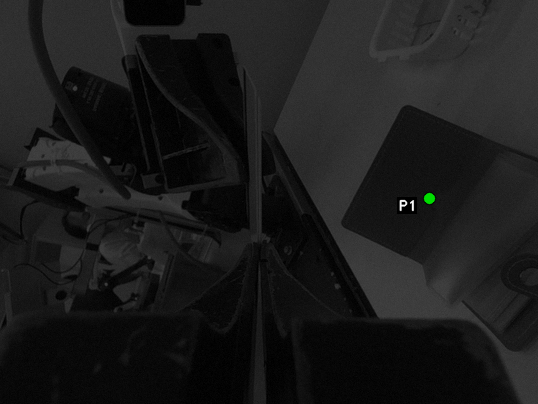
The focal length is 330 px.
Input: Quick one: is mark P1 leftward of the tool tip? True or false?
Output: false
